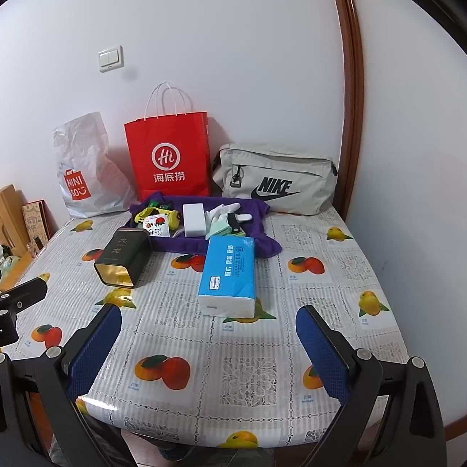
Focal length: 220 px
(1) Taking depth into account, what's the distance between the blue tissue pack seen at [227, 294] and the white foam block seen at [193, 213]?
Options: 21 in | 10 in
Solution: 10 in
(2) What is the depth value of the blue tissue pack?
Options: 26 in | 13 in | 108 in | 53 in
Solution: 13 in
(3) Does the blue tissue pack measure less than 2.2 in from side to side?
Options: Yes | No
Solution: No
